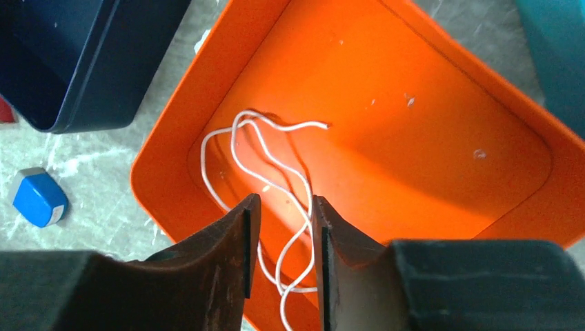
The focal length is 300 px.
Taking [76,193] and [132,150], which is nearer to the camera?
[132,150]

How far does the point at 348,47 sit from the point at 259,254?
0.16 metres

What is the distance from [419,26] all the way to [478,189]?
0.326 feet

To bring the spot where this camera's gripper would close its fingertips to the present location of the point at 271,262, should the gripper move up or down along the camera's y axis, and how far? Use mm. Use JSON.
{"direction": "down", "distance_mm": 56}

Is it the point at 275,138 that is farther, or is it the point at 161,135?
the point at 275,138

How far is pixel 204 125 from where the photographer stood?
0.728 feet

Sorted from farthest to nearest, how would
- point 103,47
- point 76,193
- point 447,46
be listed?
point 76,193 > point 103,47 > point 447,46

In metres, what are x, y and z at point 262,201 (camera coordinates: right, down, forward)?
(-0.027, 0.028, 0.225)

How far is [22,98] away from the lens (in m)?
0.22

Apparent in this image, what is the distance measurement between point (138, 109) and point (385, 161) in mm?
206

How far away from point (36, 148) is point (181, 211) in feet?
0.72

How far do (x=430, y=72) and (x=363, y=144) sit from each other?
0.06 meters

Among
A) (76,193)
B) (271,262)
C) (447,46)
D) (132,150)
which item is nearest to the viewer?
(447,46)

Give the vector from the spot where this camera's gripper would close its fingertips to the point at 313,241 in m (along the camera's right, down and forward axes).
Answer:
(0.016, 0.033, 0.051)

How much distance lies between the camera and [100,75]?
199 mm

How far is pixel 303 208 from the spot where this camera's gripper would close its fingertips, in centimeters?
6.6

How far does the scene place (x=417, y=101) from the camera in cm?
17.7

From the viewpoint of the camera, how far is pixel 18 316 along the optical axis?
30mm

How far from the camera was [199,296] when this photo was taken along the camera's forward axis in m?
0.07

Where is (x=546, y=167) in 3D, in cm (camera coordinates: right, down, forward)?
(13.6, 0.2, 16.2)

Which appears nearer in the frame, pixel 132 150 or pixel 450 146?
pixel 450 146

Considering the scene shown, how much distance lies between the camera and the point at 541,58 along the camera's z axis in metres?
0.15

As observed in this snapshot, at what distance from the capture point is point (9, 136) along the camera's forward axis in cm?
31.8

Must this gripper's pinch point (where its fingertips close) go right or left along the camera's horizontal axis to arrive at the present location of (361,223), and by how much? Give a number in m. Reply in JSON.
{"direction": "right", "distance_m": 0.049}

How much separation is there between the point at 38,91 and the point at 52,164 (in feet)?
0.31

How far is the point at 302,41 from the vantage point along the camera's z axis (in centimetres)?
19.2

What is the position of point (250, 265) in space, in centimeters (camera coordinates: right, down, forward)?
(-2.1, 4.4, 13.0)
